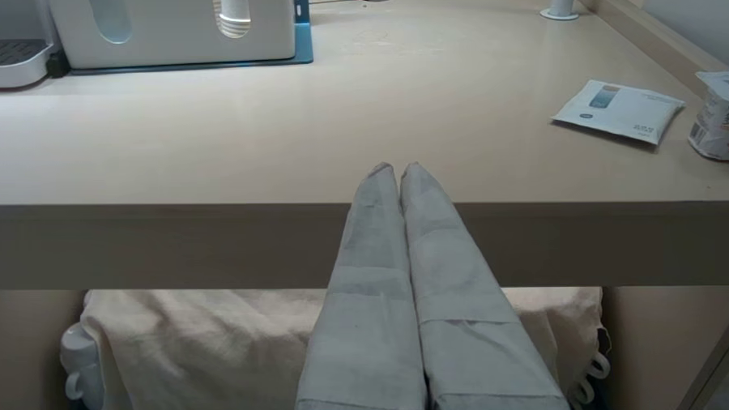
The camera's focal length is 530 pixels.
Q: Any idea how far the surface at (x=70, y=395) is from the surface at (x=646, y=153)? Answer in a sentence.
A: Between the surface at (x=70, y=395) and the surface at (x=646, y=153), the distance is 73.5 centimeters.
Q: The surface at (x=646, y=153) is how far from the camera? Answer in a sentence.
A: The surface at (x=646, y=153) appears at a camera distance of 47.5 centimeters.
Q: Guess how far the surface at (x=70, y=395) is from the lens. Tell me briefly.
A: The surface at (x=70, y=395) is at a depth of 68.1 centimeters.
Q: Estimate the true distance between the surface at (x=502, y=70) and the surface at (x=559, y=136). Answer in a sentence.
A: From the surface at (x=502, y=70) to the surface at (x=559, y=136) it is 16.8 centimeters.
Q: Camera-to-surface at (x=559, y=136) range? Answer in a sentence.
A: By my estimate, the surface at (x=559, y=136) is 50.0 centimeters from the camera.
Q: Along the viewing direction, how far away is the surface at (x=692, y=399)? Answer in a sentence.
A: The distance from the camera to the surface at (x=692, y=399) is 59.8 centimeters.
